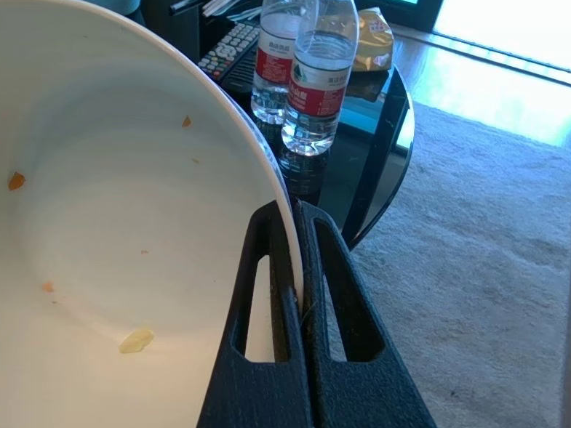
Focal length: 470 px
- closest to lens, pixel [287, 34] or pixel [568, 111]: pixel [287, 34]
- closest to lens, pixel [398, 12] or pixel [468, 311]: pixel [468, 311]
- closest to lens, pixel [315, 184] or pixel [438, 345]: pixel [315, 184]
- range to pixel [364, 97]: 27.4 in
